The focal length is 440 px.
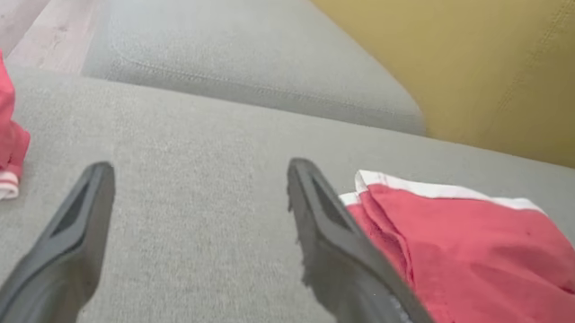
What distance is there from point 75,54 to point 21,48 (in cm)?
16.1

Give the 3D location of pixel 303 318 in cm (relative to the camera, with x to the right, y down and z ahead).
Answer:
(0.8, 8.9, 25.9)

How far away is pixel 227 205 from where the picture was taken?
1.027 feet

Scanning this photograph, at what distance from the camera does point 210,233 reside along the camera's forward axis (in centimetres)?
28.5

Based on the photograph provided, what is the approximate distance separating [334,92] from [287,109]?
79 mm

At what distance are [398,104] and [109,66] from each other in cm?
46.9

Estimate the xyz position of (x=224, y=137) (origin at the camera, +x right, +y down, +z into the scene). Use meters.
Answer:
(-0.057, -0.021, 0.396)

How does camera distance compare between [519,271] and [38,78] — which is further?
[38,78]

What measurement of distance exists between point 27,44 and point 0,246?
1249 mm

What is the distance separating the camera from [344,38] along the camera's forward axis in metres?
0.959

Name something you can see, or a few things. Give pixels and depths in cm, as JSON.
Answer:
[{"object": "folded garment", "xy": [485, 279], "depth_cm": 28.4}]

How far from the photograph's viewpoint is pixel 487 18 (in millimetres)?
765

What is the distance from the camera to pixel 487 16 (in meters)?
0.765

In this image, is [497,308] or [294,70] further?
[294,70]

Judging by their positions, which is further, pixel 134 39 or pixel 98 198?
pixel 134 39

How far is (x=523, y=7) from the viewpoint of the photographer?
71.4 centimetres

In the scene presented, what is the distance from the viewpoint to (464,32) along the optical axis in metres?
0.803

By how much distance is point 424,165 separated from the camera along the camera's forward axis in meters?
0.483
